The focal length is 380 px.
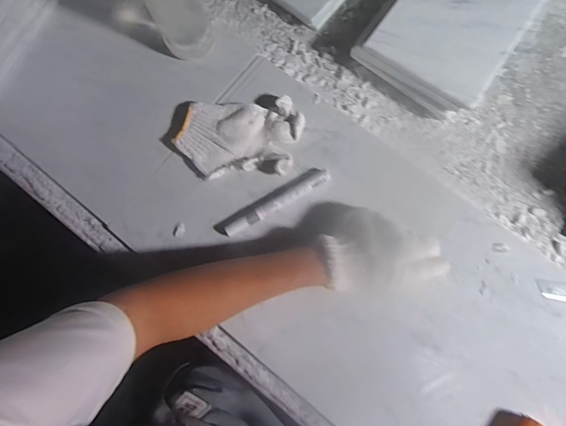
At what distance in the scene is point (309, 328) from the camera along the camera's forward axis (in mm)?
441

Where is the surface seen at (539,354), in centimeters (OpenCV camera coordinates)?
(29.2, 16.0, 42.4)

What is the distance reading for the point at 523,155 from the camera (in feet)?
1.57

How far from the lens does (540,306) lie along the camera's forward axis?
43.7 cm

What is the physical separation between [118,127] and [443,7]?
1.472 ft

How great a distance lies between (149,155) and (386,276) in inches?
13.29

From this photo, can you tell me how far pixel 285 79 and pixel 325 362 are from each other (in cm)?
36.5

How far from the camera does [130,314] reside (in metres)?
0.36

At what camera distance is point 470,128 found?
19.26 inches

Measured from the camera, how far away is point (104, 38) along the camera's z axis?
51.2cm

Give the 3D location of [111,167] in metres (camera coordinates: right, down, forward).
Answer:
(-0.226, -0.060, 0.507)

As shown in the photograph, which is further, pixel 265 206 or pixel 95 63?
pixel 95 63

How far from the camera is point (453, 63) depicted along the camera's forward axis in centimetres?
45.9

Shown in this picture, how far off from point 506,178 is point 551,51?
0.20 metres

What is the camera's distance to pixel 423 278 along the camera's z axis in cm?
40.7

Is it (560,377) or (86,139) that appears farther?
(86,139)

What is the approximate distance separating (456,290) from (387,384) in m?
0.13

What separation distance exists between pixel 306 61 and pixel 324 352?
1.253 feet

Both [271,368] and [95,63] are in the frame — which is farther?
[95,63]

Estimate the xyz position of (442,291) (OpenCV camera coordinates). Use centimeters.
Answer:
(18.5, 9.0, 43.5)

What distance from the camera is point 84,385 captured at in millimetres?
273
